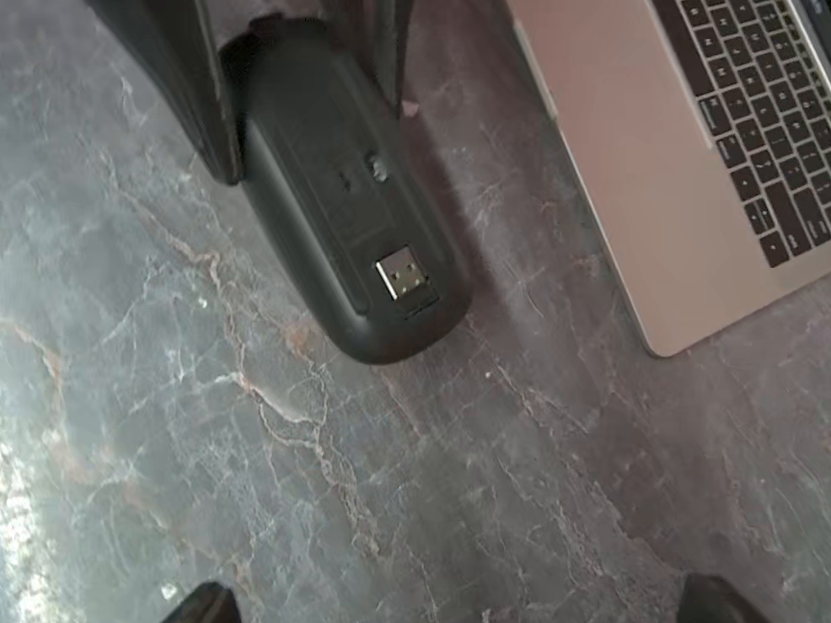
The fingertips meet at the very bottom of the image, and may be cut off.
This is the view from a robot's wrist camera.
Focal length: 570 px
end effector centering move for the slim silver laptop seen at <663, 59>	11.7cm right; 5.3cm up
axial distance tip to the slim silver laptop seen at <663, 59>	28.4cm
